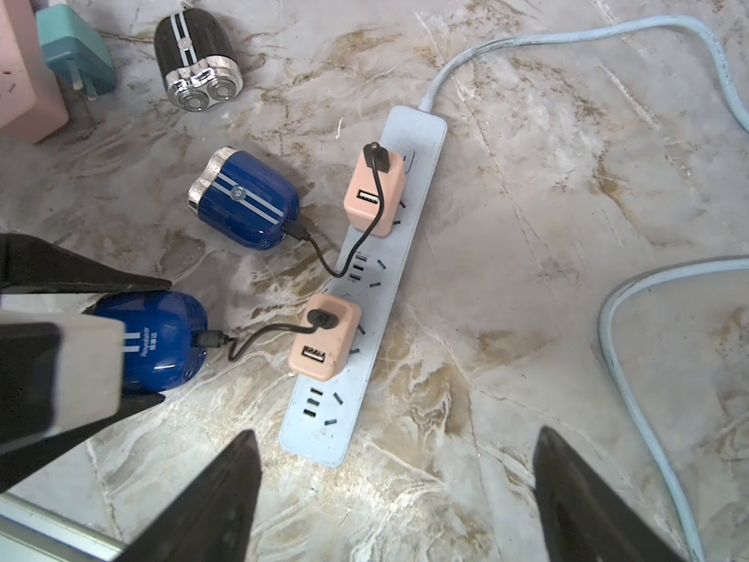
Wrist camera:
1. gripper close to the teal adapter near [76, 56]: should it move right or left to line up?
left
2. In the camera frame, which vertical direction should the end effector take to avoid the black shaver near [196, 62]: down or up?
down
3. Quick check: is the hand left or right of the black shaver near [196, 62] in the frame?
right
